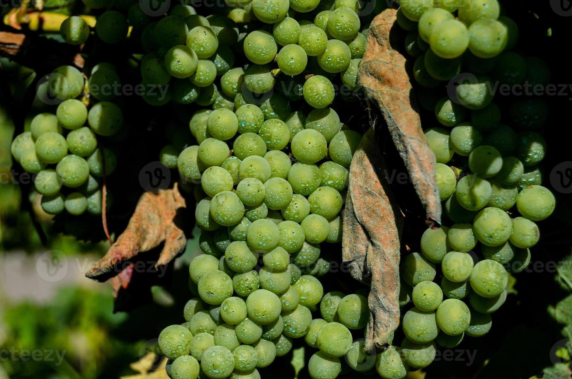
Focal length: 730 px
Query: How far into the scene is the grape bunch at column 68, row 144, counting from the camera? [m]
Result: 0.303 m
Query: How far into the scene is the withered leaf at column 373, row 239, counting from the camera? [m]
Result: 0.264 m
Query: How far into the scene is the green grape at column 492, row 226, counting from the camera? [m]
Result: 0.253 m
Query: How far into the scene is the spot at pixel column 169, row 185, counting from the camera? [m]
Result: 0.320 m
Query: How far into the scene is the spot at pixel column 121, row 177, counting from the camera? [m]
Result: 0.324 m
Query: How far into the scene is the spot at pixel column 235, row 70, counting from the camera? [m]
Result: 0.288 m
